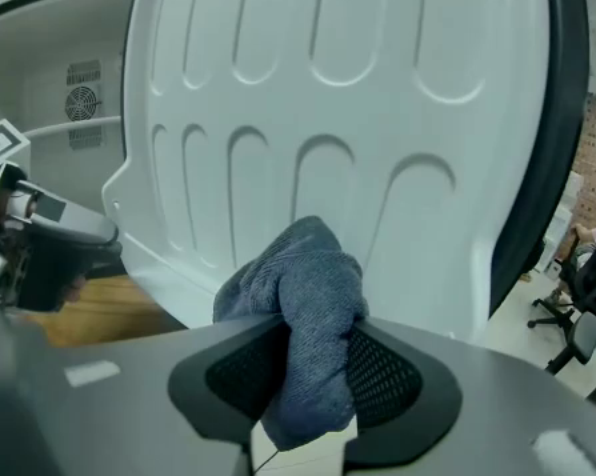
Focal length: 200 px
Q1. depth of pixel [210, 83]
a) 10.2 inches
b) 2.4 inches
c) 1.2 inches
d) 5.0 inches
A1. d)

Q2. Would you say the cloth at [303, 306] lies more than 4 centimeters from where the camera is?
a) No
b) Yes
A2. b)

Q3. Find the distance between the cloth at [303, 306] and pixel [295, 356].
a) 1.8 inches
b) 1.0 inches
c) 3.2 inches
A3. b)

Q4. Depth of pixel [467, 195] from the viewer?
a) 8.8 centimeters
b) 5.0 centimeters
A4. a)

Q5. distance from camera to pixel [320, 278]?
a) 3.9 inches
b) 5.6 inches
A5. a)

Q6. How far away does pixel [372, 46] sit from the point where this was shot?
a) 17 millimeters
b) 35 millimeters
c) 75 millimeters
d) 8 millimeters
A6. c)

